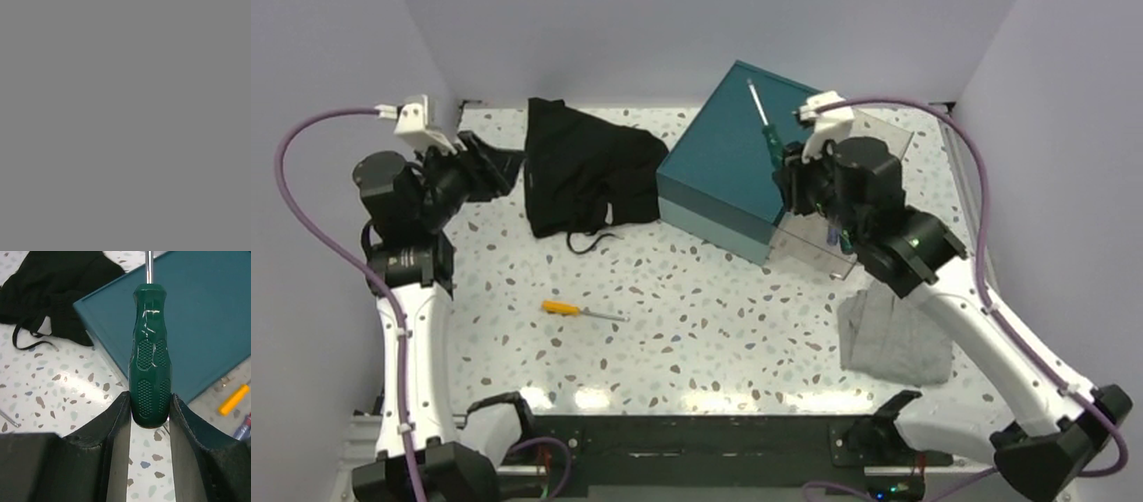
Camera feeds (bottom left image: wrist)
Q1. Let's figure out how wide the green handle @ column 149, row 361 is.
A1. 2.2 centimetres

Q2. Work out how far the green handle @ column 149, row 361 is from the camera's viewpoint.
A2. 12.5 centimetres

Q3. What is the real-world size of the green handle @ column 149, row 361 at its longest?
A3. 8.4 centimetres

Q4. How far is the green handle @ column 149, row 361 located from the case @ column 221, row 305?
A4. 27.7 centimetres

